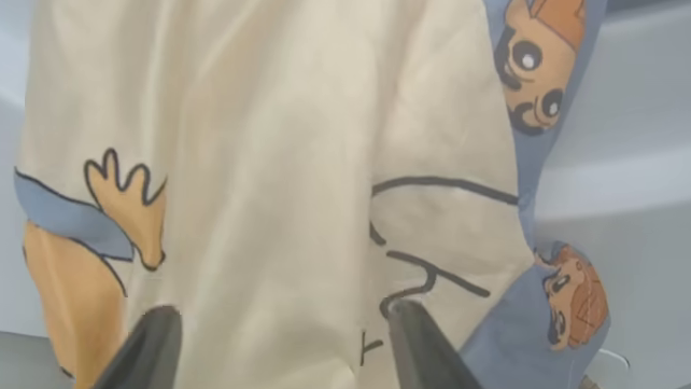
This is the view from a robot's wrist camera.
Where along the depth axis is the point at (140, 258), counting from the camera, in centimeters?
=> 14.4 centimeters
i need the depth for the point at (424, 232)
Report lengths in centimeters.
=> 16.7 centimeters
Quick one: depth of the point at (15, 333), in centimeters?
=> 35.3 centimeters
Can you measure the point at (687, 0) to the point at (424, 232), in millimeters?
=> 108 millimeters
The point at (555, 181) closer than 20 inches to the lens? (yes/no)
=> yes
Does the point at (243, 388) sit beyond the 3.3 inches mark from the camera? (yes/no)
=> yes
